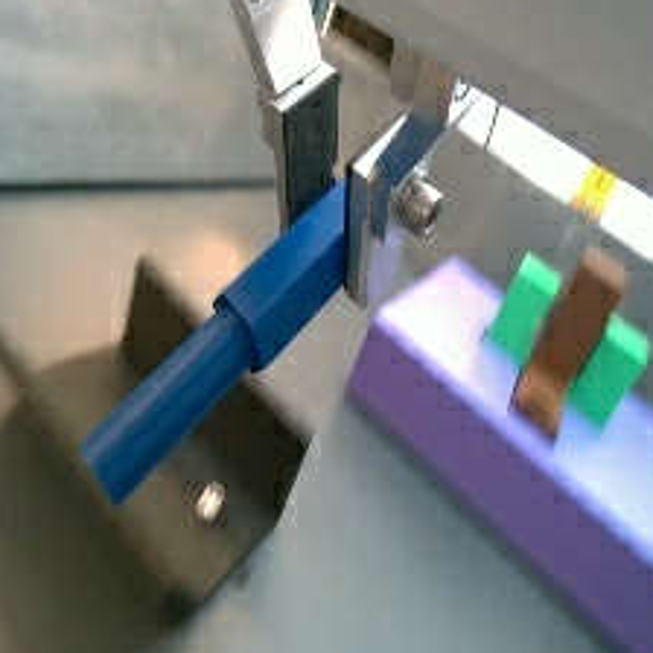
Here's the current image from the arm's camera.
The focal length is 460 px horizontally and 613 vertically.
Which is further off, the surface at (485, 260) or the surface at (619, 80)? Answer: My answer is the surface at (485, 260).
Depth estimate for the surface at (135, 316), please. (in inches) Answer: I'd estimate 9.7 inches.
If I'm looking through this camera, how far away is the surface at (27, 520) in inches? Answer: Maybe 6.8 inches.
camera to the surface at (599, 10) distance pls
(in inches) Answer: I'd say 2.1 inches.
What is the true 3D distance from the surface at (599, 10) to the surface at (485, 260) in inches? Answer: It comes to 21.3 inches.
